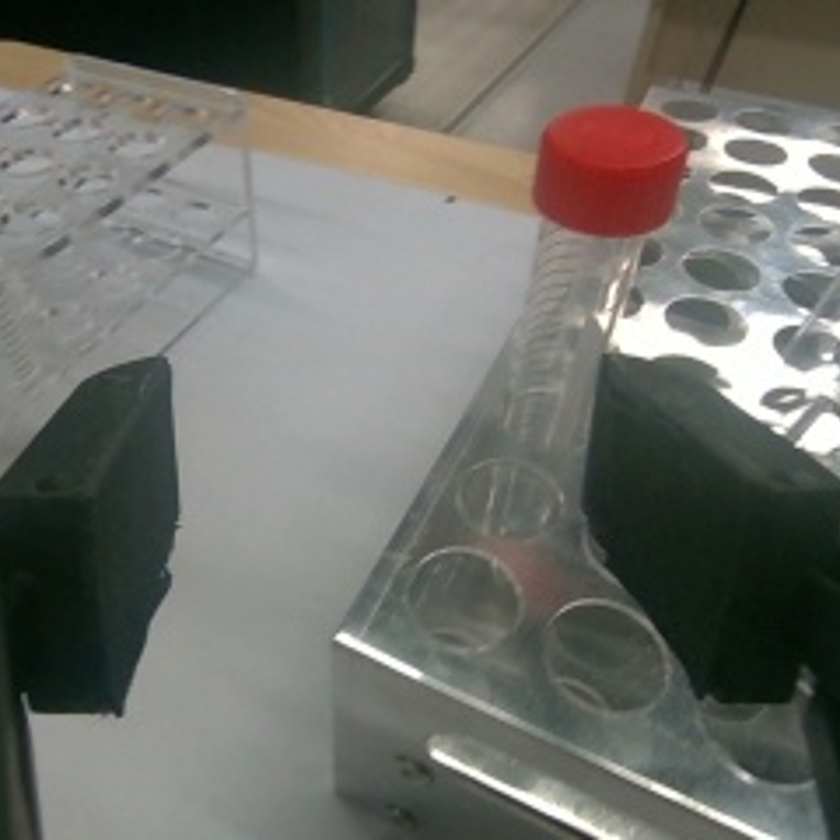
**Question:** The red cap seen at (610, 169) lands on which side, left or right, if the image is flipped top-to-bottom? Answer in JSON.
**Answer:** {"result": "right"}

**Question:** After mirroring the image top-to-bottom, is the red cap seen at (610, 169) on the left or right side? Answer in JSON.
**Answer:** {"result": "right"}

